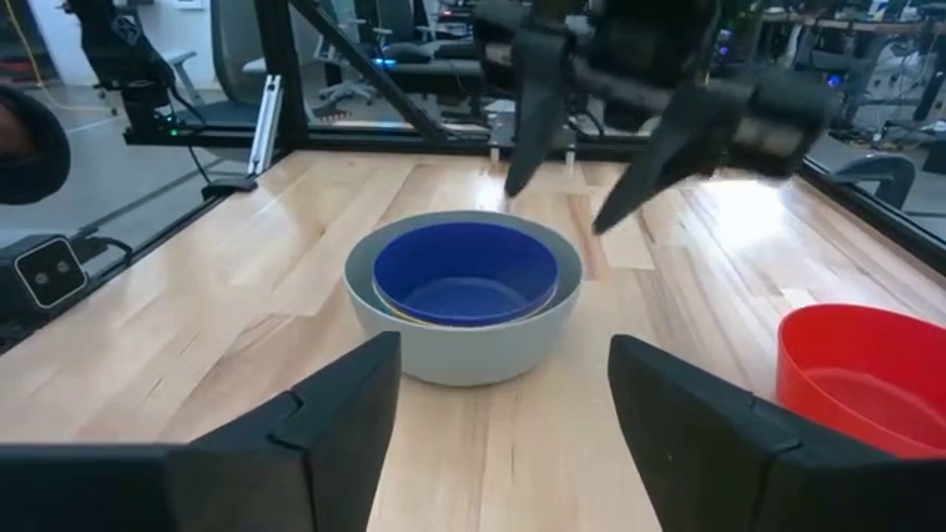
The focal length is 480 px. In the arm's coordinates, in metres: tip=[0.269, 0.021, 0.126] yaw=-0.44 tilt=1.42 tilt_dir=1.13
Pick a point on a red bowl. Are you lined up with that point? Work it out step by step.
Red bowl: pixel (856, 376)
Where the gripper would land, going straight down: below the picture
Gap right in the picture ≈ 0.236 m
Gap up in the picture ≈ 0.143 m
Picture right, in the arm's axes = (cos(yaw), sin(yaw)) = (cos(-0.44), sin(-0.44)) = (0.905, -0.426)
Picture up, in the arm's axes = (-sin(yaw), cos(yaw)) = (0.426, 0.905)
Move = gap right × picture right + gap up × picture up = 0.236 × (0.905, -0.426) + 0.143 × (0.426, 0.905) = (0.274, 0.029) m
Goal = tip + move = (0.269, 0.021) + (0.274, 0.029) = (0.543, 0.050) m
Length of the move = √(0.274² + 0.029²) = 0.276 m
Lined up (within 0.02 m)? 0.276 ≥ 0.02, so no
